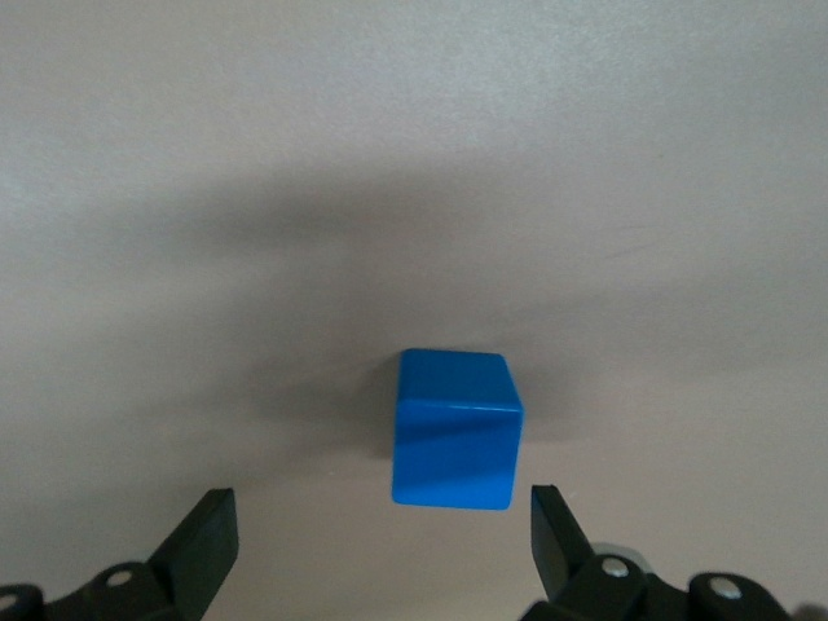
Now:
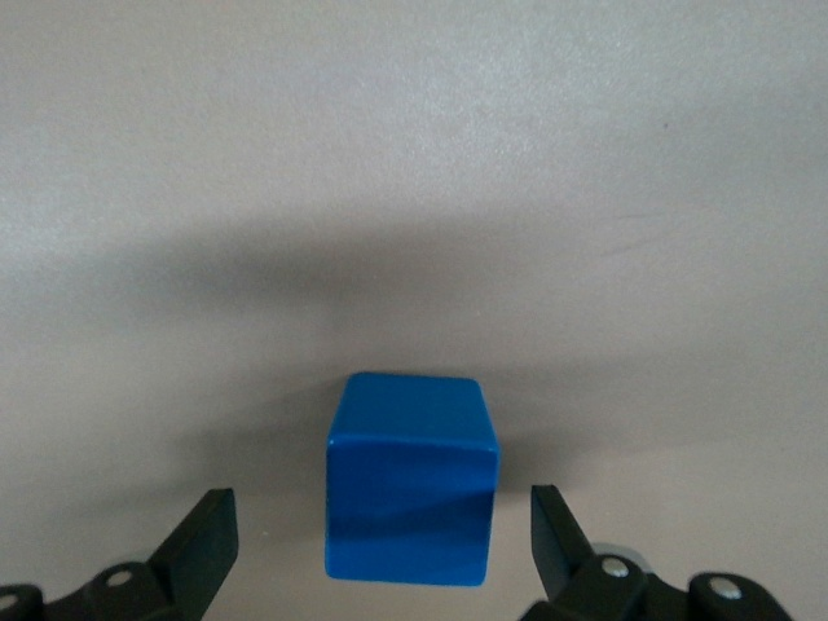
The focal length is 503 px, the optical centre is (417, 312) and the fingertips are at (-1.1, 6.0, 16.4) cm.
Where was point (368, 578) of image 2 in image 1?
[424, 502]
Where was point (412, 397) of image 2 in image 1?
[453, 369]
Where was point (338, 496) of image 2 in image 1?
[403, 444]
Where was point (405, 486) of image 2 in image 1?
[453, 437]
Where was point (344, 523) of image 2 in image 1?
[407, 463]
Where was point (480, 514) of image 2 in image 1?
[508, 459]
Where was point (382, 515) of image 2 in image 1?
[435, 457]
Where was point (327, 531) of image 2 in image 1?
[393, 468]
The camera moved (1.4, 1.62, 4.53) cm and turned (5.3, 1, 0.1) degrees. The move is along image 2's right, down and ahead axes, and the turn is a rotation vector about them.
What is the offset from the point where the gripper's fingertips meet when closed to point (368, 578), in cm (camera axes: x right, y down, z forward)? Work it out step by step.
In image 1: (424, 502)
Lens distortion: small
With the camera's turn undone = (424, 502) rotated by (-5.3, -1, -0.1) degrees = (416, 557)
Disparity in x = 416 − 368 = 48 px
Pixels from centre = 416 − 417 = -1 px
Depth = (focal length × move right − pixels from centre × move ahead) / disparity = (503 × 1.4 − (-1) × 4.53) / 48 = (704.2 − (-4.53)) / 48 = 708.73 / 48 = 14.8 cm
Right of the camera = (x − centre x) × depth / focal length = (368 − 417) × 14.8 / 503 = -1.4 cm
Down from the camera = (y − centre y) × depth / focal length = (578 − 312) × 14.8 / 503 = 7.8 cm
Offset = (right, down, depth) − fingertips = (-1.4, 7.8, 14.8) − (-1.1, 6.0, 16.4) = (-0.3, 1.8, -1.6) cm
Would closing now pinch that exact spot? maybe
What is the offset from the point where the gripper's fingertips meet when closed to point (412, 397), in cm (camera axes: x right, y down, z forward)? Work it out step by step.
In image 1: (453, 369)
Lens distortion: small
With the camera's turn undone = (453, 369) rotated by (-5.3, -1, -0.1) degrees = (445, 417)
Disparity in x = 445 − 412 = 33 px
Pixels from centre = 445 − 417 = 28 px
Depth = (focal length × move right − pixels from centre × move ahead) / disparity = (503 × 1.4 − 28 × 4.53) / 33 = (704.2 − 126.84) / 33 = 577.36 / 33 = 17.5 cm
Right of the camera = (x − centre x) × depth / focal length = (412 − 417) × 17.5 / 503 = -0.2 cm
Down from the camera = (y − centre y) × depth / focal length = (397 − 312) × 17.5 / 503 = 3.0 cm
Offset = (right, down, depth) − fingertips = (-0.2, 3.0, 17.5) − (-1.1, 6.0, 16.4) = (0.9, -3.0, 1.1) cm
Would closing now pinch that exact spot? no
